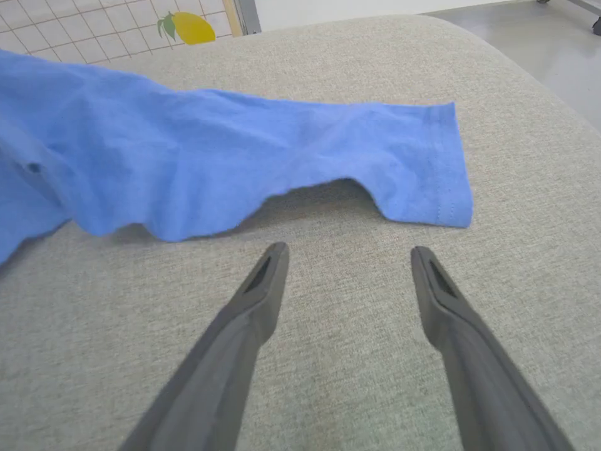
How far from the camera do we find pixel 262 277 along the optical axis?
0.311ft

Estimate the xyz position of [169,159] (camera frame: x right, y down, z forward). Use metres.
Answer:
(-0.078, -0.040, 0.195)

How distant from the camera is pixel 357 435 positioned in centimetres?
11.2

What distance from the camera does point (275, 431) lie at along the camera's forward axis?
0.12m

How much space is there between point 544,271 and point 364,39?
10.30 inches

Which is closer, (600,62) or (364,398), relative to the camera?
(364,398)

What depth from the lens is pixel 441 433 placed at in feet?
0.35

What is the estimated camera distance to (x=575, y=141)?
0.20 meters

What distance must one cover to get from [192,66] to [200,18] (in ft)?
1.78

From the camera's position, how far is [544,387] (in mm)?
111

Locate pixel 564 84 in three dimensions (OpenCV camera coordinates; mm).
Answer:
(697, -376, 721)

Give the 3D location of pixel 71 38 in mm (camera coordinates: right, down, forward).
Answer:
(-492, -403, 696)

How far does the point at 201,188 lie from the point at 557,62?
108.1cm

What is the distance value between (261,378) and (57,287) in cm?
11.9

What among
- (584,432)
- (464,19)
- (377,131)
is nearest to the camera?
(584,432)

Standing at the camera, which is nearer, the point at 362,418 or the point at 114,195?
the point at 362,418

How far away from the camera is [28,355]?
0.15 metres

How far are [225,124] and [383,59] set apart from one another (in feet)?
0.53

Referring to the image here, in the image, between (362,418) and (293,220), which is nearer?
(362,418)

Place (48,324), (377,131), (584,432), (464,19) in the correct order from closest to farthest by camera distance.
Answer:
(584,432), (48,324), (377,131), (464,19)

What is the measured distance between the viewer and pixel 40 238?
7.50 inches

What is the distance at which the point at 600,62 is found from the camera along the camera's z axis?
750 millimetres
